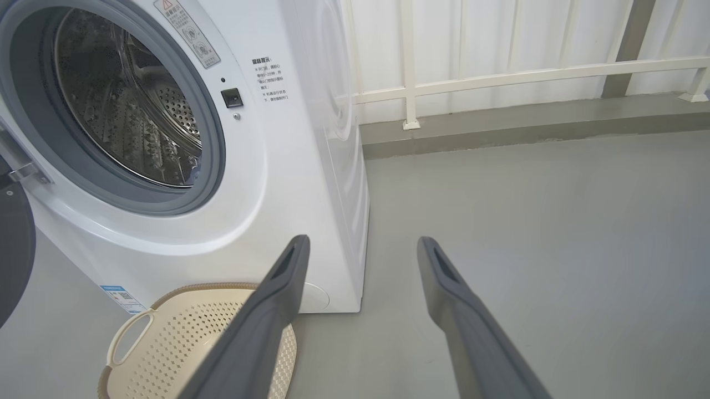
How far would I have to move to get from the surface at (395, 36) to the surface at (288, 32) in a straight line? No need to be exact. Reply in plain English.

Straight line: 0.81m.

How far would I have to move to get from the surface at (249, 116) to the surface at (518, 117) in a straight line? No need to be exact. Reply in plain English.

Straight line: 1.11m.

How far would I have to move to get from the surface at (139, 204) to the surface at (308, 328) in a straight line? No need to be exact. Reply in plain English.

Straight line: 0.38m.

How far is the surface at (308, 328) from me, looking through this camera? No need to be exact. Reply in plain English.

0.54m, roughly.

